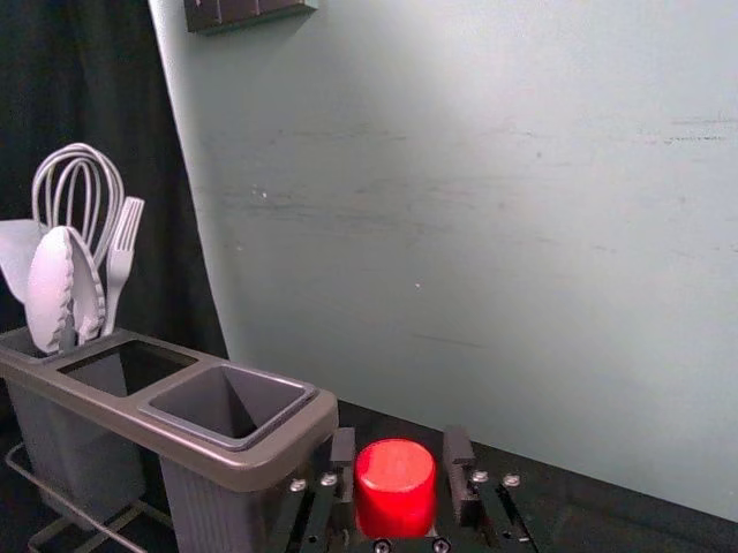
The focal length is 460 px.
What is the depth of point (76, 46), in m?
0.775
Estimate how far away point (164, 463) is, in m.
0.207
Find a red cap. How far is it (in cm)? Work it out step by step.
Position in the image: (396, 469)
Endpoints: (356, 488), (434, 488)
Size in the image = 434 - 356 = 78 px
Physical size ≈ 2.4 cm
Distance from the camera = focal length * physical size / size in the image = 460 * 2.4 / 78 = 14.2 cm
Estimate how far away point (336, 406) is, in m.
0.203
